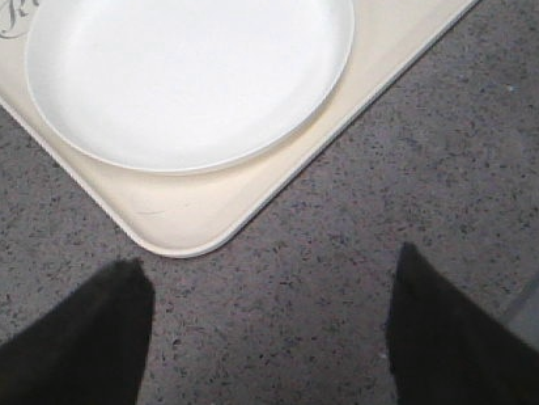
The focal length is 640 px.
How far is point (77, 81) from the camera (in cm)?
36.7
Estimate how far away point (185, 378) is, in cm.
28.3
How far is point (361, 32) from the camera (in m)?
0.36
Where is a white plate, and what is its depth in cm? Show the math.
Location: (195, 37)
Edge pixels: (28, 42), (351, 42)
Apparent size = 351 - 28 = 323 px
Physical size ≈ 18.2 cm
Depth = focal length * physical size / apparent size = 640 * 18.2 / 323 = 36.1 cm
